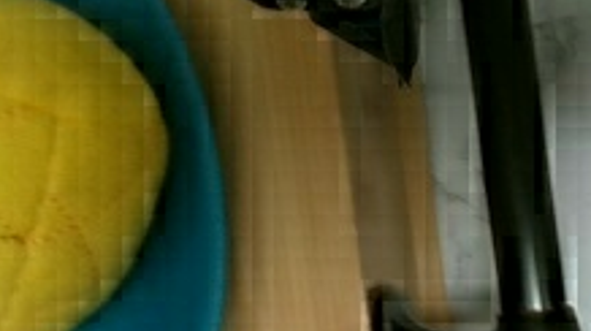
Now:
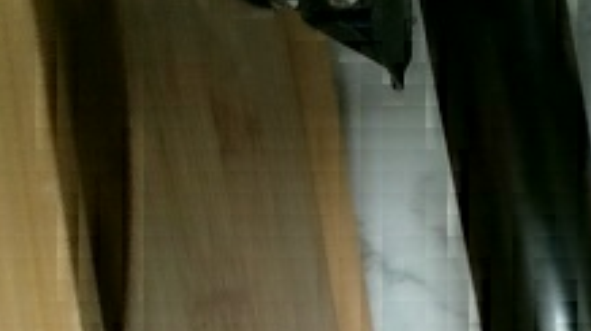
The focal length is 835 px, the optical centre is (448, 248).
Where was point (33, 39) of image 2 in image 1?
[328, 61]
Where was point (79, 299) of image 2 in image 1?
[341, 161]
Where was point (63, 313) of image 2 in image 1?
[336, 165]
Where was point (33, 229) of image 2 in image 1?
[325, 133]
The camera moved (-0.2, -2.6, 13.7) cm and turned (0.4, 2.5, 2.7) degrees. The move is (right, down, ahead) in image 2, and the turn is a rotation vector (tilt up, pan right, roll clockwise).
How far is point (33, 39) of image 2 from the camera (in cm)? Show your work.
Same point in image 1: (328, 61)
Lens distortion: small
Without the rotation = (328, 61) rotated by (-0.4, -2.5, -2.7) degrees = (282, 72)
Shift in x = 282 − 33 = 249 px
Pixels from centre = 282 − 448 = -166 px
Depth = (focal length × move right − pixels from centre × move ahead) ÷ shift = (835 × (-0.2) − (-166) × 13.7) ÷ 249 = (-167 − (-2274.2)) ÷ 249 = 2107.2 ÷ 249 = 8.5 cm
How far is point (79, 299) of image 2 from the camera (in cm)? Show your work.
Same point in image 1: (341, 161)
Lens distortion: small
Without the rotation = (341, 161) rotated by (-0.4, -2.5, -2.7) degrees = (300, 172)
Shift in x = 300 − 79 = 221 px
Pixels from centre = 300 − 448 = -148 px
Depth = (focal length × move right − pixels from centre × move ahead) ÷ shift = (835 × (-0.2) − (-148) × 13.7) ÷ 221 = (-167 − (-2027.6)) ÷ 221 = 1860.6 ÷ 221 = 8.4 cm
